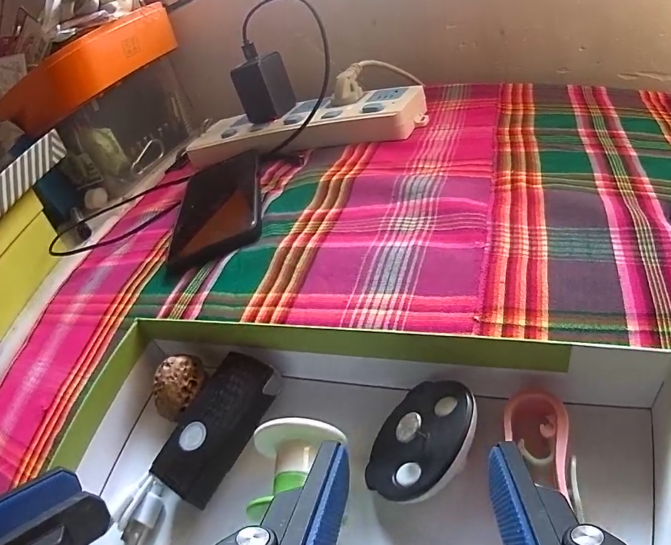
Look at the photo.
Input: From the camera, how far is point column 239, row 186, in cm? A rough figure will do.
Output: About 36 centimetres.
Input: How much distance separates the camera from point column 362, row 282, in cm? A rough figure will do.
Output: It's 23 centimetres away.
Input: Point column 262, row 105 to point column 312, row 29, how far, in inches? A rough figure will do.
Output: They're about 6 inches apart.
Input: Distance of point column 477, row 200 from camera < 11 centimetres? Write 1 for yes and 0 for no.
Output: 0
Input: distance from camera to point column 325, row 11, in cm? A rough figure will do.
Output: 46 centimetres from the camera.
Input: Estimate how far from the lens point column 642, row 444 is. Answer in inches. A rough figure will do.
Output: Estimated at 5 inches.
